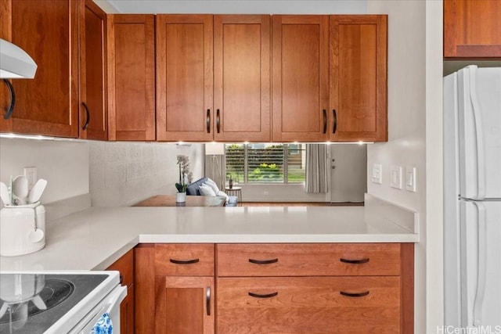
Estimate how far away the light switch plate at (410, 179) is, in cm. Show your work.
Endpoints: (411, 166), (411, 191)
Real span ≈ 12.3 cm
Span in the image = 191 − 166 = 25 px
Focal length ≈ 350 px
Depth = focal length × real span / span in the image = 350 × 12.3 / 25 = 172.2 cm
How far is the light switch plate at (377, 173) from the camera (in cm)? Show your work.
Endpoints: (377, 163), (377, 183)
Real span ≈ 12.8 cm
Span in the image = 183 − 163 = 20 px
Depth = focal length × real span / span in the image = 350 × 12.8 / 20 = 224.0 cm
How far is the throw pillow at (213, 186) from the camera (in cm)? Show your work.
Endpoints: (206, 179), (219, 191)
Real span ≈ 31.8 cm
Span in the image = √((219 − 206)² + (191 − 179)²) = 18 px
Depth = focal length × real span / span in the image = 350 × 31.8 / 18 = 618.3 cm
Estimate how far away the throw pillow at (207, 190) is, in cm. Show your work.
Endpoints: (200, 192), (215, 192)
Real span ≈ 24.2 cm
Span in the image = 215 − 200 = 15 px
Depth = focal length × real span / span in the image = 350 × 24.2 / 15 = 564.7 cm
